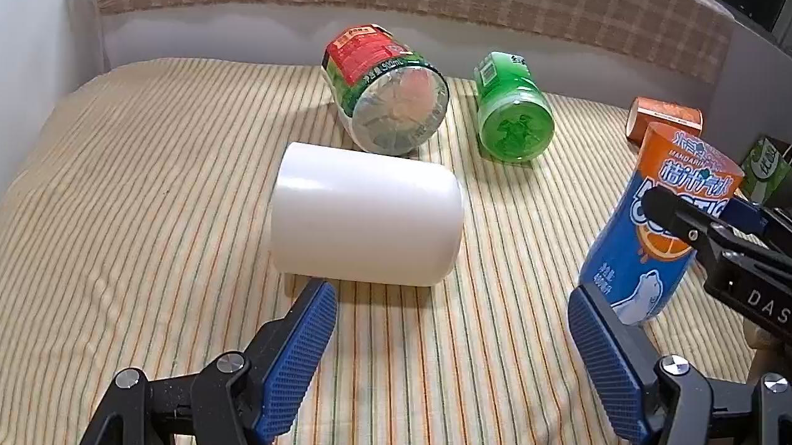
If this scene were split into depth-ordered layers for compositing, would the layer for the green bottle near [514, 114] sit below the layer for the white cup? -> yes
If a tool sweeps the green bottle near [514, 114] rightward in the camera image, does the green bottle near [514, 114] get closer to the white cup? -> no
After exchanging the positions of the green bottle near [514, 114] and the white cup, would the camera see the white cup as the more distant of the two? -> yes
If an outpainting tool extended the scene outward past the green bottle near [514, 114], away from the white cup, which border would grow, left or right? -> right
If this photo were flipped upside down, would the green bottle near [514, 114] appear above the white cup? -> no
